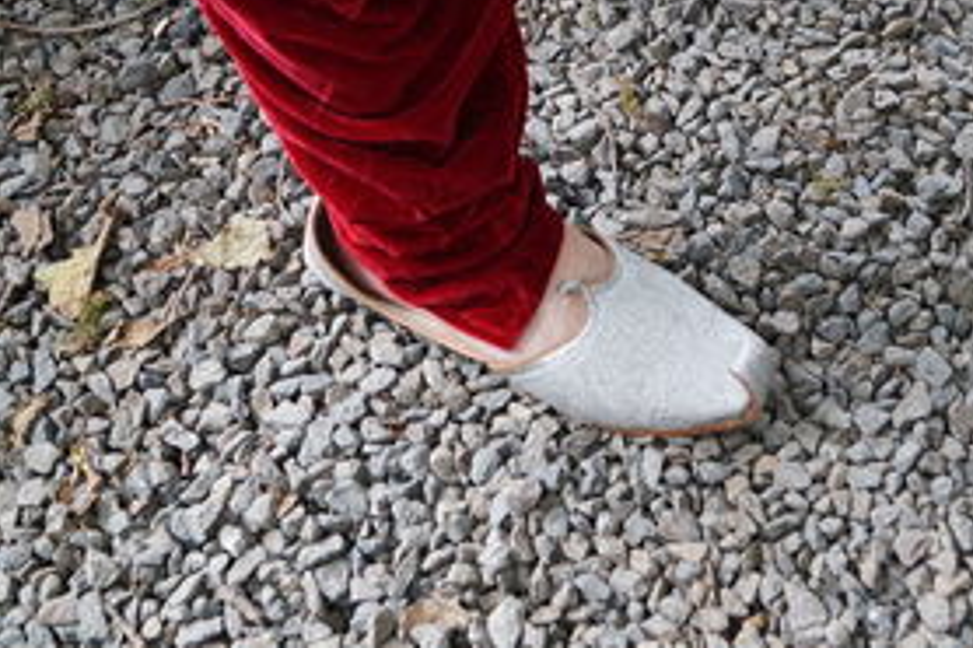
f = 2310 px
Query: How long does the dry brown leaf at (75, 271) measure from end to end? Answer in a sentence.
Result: That's around 0.2 feet.
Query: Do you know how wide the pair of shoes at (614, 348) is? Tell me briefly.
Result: Probably around 0.3 feet.
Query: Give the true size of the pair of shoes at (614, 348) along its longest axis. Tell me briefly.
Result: Looks like 0.9 feet.
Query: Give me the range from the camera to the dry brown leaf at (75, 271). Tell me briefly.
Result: Roughly 4.4 feet from the viewpoint.
